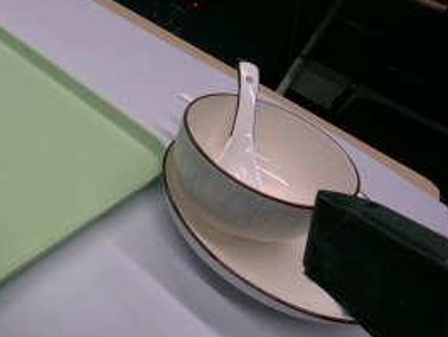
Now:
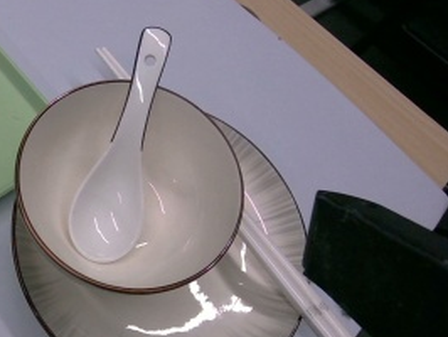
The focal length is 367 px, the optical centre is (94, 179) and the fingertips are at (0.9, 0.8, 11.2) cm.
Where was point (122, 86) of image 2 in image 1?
[231, 99]
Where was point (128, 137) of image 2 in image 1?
[243, 132]
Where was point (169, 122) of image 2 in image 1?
[266, 125]
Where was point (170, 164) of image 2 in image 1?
[274, 155]
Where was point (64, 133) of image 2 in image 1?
[197, 129]
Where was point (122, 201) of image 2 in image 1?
[246, 174]
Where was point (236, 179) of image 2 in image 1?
[342, 156]
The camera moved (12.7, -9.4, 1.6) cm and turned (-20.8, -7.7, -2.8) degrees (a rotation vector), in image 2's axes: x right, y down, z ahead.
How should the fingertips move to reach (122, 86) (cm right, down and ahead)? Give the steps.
Same point in image 1: (231, 99)
Lens distortion: small
Corrected for the turn = (231, 99) rotated by (20.8, 7.7, 2.8) degrees = (329, -62)
Shift in x = 329 - 122 = 207 px
Pixels from centre = 329 - 94 = 235 px
Depth = (focal length * move right - pixels from centre * move ahead) / shift = (367 * 12.7 - 235 * 1.6) / 207 = (4660.9 - 376) / 207 = 4284.9 / 207 = 20.7 cm
Right of the camera = (x - centre x) * depth / focal length = (122 - 94) * 20.7 / 367 = 1.6 cm
Down from the camera = (y - centre y) * depth / focal length = (86 - 179) * 20.7 / 367 = -5.2 cm
Offset = (right, down, depth) - fingertips = (1.6, -5.2, 20.7) - (0.9, 0.8, 11.2) = (0.7, -6.0, 9.5) cm
If I closed now, would that point be between the fingertips? no
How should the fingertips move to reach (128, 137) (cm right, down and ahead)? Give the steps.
Same point in image 1: (243, 132)
Lens distortion: small
Corrected for the turn = (243, 132) rotated by (20.8, 7.7, 2.8) degrees = (335, -16)
Shift in x = 335 - 128 = 207 px
Pixels from centre = 335 - 94 = 241 px
Depth = (focal length * move right - pixels from centre * move ahead) / shift = (367 * 12.7 - 241 * 1.6) / 207 = (4660.9 - 385.6) / 207 = 4275.3 / 207 = 20.7 cm
Right of the camera = (x - centre x) * depth / focal length = (128 - 94) * 20.7 / 367 = 1.9 cm
Down from the camera = (y - centre y) * depth / focal length = (137 - 179) * 20.7 / 367 = -2.4 cm
Offset = (right, down, depth) - fingertips = (1.9, -2.4, 20.7) - (0.9, 0.8, 11.2) = (1.0, -3.2, 9.5) cm
If I closed now, would that point be between the fingertips? no
